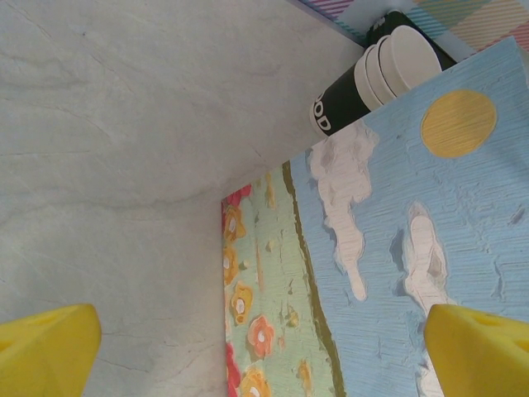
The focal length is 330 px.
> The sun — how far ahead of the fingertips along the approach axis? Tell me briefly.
0.074 m or so.
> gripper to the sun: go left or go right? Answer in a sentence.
For the sun, it's right.
